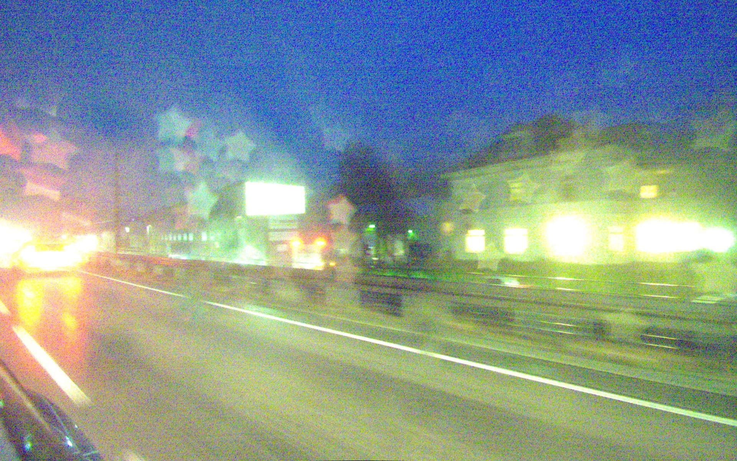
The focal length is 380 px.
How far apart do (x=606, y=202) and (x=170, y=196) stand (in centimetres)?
3930

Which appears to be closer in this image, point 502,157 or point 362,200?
point 502,157

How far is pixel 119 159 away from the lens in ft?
120

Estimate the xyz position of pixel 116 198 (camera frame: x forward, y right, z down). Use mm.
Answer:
(35997, -23132, -2770)

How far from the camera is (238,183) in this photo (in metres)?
63.3

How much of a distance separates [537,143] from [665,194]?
10026 mm

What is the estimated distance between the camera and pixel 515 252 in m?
33.0

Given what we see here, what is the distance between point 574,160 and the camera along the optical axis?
2907 cm

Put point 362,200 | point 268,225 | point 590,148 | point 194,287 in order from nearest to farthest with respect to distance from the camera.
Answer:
point 194,287 → point 590,148 → point 362,200 → point 268,225

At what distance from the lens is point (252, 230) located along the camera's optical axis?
57316mm

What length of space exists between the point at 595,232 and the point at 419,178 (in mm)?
28707

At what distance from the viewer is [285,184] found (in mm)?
65818

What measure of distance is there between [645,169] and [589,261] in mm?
9055

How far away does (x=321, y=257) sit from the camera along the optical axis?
38339 millimetres

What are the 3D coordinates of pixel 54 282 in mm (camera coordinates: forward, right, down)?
(13967, -11234, 1889)

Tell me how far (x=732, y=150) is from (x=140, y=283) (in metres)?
34.0

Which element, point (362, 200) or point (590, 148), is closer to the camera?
point (590, 148)

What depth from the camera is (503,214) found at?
33747mm

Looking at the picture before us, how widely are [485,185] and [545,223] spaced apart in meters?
6.52

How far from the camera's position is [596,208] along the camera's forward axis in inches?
1103

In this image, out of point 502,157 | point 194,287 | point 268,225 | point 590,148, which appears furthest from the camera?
point 268,225

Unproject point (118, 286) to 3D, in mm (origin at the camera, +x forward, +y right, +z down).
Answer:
(12371, -7901, 1786)

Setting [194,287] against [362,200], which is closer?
[194,287]
